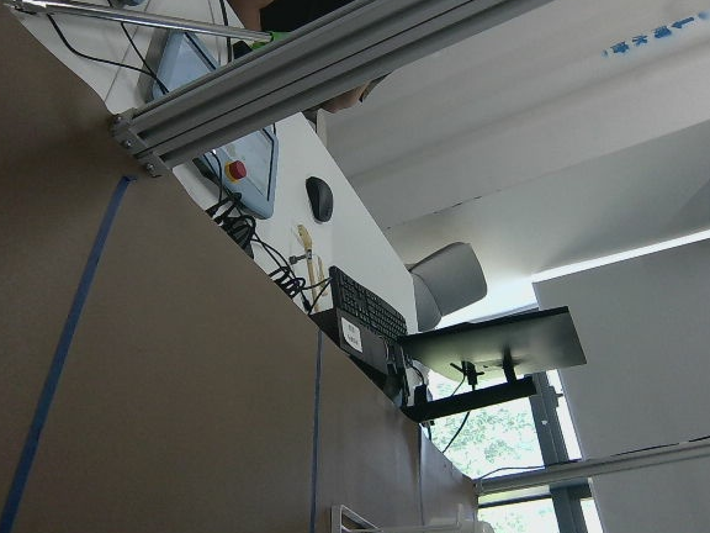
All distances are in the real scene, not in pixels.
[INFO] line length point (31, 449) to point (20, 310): 0.099 meters
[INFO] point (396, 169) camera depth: 2.645 meters
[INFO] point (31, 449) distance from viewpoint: 0.388 meters
